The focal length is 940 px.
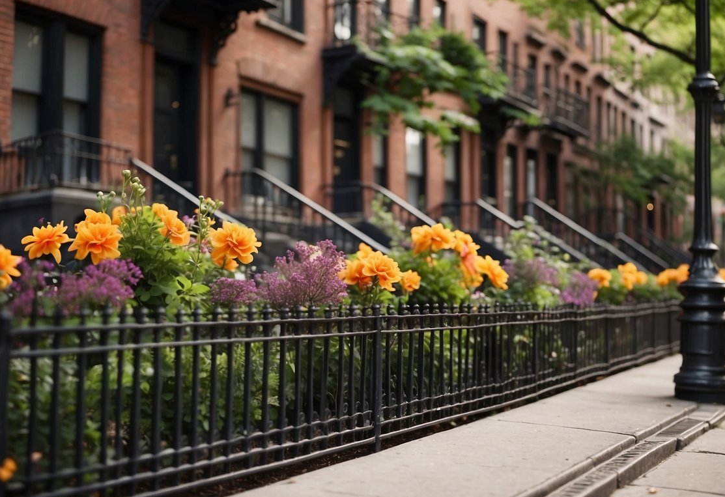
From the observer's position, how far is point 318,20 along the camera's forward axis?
746 inches

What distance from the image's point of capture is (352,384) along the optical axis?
6434mm

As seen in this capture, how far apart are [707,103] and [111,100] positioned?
8.35 m

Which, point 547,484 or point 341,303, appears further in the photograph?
point 341,303

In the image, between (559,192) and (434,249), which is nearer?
(434,249)

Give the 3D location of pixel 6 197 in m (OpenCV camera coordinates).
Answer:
(-4.68, -0.68, 12.40)

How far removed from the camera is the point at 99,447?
4.72 metres

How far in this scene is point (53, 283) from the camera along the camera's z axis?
600cm

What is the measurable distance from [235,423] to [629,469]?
273 centimetres

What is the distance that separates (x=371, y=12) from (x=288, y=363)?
1472cm

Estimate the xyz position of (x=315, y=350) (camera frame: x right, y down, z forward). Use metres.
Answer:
(-0.33, 0.72, 6.62)

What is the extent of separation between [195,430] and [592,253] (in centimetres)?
2216

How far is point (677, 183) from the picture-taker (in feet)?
116

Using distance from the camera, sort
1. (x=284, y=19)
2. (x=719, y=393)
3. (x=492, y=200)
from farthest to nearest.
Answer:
1. (x=492, y=200)
2. (x=284, y=19)
3. (x=719, y=393)

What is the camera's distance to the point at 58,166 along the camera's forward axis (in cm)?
1282

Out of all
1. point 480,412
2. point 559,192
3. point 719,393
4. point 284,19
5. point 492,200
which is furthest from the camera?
point 559,192

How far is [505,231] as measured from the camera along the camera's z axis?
944 inches

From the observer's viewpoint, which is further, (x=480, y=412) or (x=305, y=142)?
(x=305, y=142)

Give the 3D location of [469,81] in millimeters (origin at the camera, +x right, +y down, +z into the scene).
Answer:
(2211, -3452, 19573)

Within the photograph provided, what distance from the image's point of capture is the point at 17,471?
418 centimetres

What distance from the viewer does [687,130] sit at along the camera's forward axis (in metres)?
59.3

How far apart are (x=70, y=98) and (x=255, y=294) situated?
796 cm

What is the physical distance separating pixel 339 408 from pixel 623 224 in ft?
109
